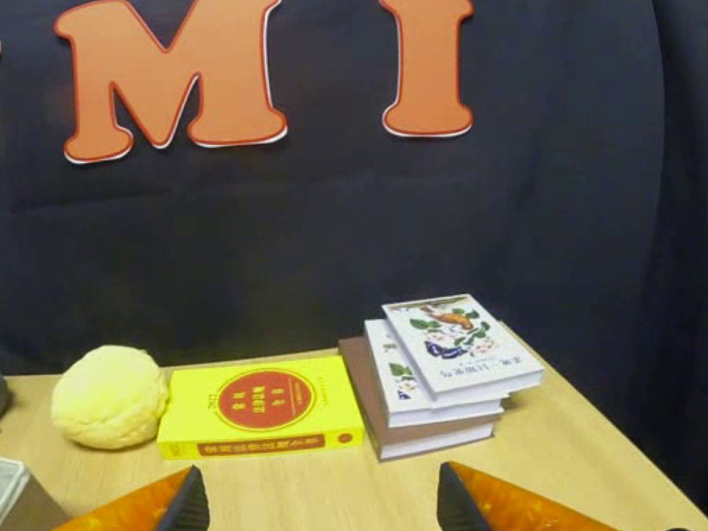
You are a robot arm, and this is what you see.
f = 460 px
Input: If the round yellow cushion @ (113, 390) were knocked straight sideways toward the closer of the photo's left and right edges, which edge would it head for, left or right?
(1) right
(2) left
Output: (2)
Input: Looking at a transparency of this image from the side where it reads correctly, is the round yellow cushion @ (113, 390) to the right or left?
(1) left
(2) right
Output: (1)
